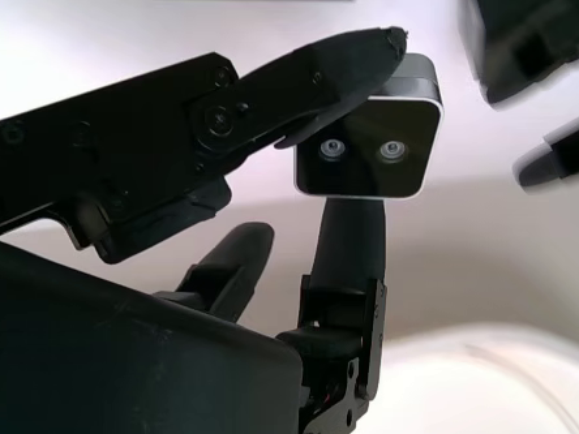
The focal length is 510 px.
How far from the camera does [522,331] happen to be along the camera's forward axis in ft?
2.99

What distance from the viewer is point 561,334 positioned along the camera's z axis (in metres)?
1.10

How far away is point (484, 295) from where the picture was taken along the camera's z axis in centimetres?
114.5

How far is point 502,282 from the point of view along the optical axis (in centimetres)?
115.1

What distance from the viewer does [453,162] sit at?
0.75 m

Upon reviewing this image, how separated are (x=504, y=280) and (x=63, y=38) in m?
1.09

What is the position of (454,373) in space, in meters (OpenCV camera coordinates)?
(0.325, 0.309, 1.023)

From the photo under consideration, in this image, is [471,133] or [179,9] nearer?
[179,9]

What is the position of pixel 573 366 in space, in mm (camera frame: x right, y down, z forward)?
(481, 255, 884)

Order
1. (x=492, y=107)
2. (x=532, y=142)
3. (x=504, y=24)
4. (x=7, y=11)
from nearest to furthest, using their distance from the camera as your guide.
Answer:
(x=7, y=11) → (x=504, y=24) → (x=492, y=107) → (x=532, y=142)

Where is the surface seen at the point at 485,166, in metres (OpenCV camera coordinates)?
(0.314, -0.082, 0.832)

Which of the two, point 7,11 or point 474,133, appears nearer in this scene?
point 7,11

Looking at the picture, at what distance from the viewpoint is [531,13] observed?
264 mm

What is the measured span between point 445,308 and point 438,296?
29 millimetres

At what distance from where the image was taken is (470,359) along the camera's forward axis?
103.0 centimetres

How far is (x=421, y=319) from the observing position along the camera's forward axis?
3.692 feet

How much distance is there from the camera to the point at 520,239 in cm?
117.0

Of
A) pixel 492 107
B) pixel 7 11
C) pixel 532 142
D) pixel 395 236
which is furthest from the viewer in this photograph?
pixel 395 236

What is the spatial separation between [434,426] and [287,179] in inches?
24.73

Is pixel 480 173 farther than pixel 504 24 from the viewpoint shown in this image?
Yes

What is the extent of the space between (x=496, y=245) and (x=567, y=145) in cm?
95.6
